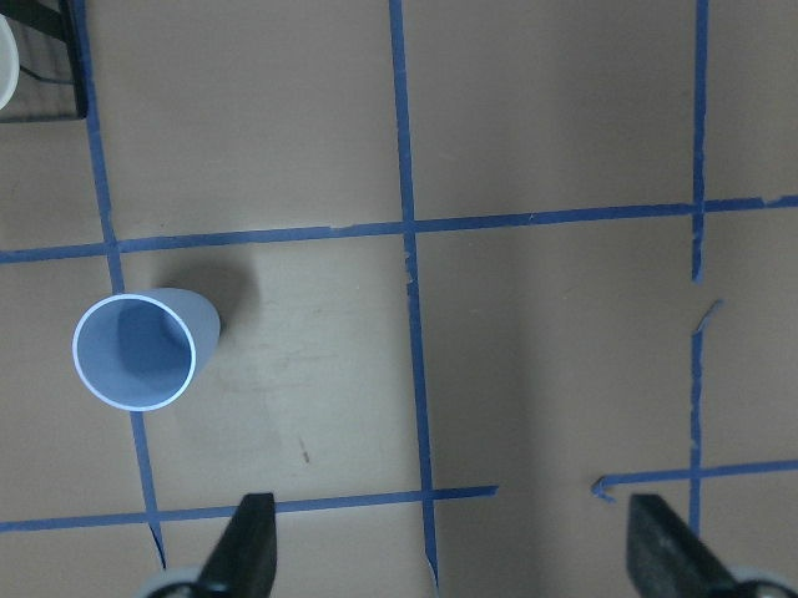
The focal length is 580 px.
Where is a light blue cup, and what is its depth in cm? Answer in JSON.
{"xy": [142, 343], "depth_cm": 45.8}
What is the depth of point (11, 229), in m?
0.46
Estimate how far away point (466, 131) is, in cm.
46.4
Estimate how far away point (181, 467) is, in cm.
50.2
